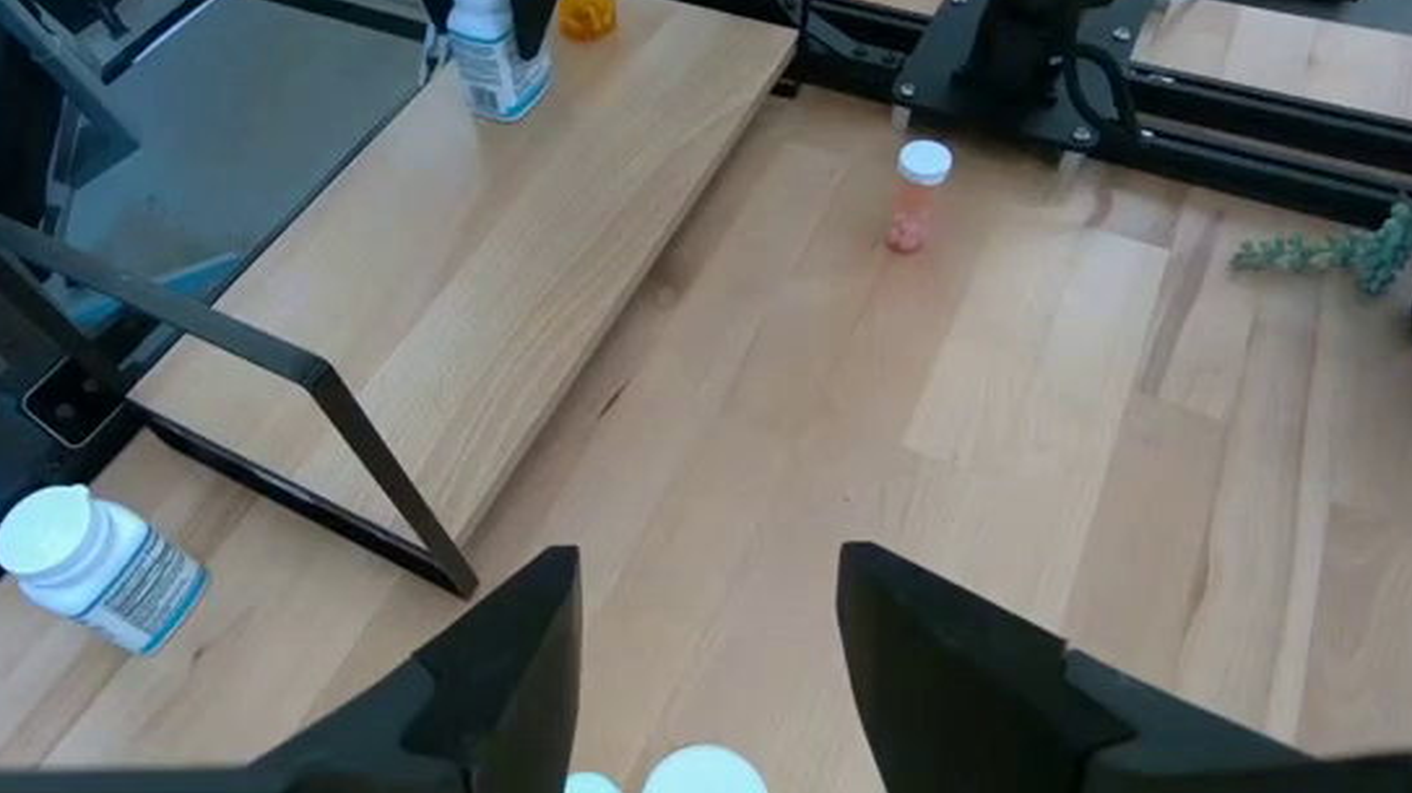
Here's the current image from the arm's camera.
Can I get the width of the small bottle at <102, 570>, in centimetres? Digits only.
4.9
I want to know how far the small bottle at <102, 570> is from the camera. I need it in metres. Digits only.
0.350
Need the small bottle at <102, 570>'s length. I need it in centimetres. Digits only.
8.8
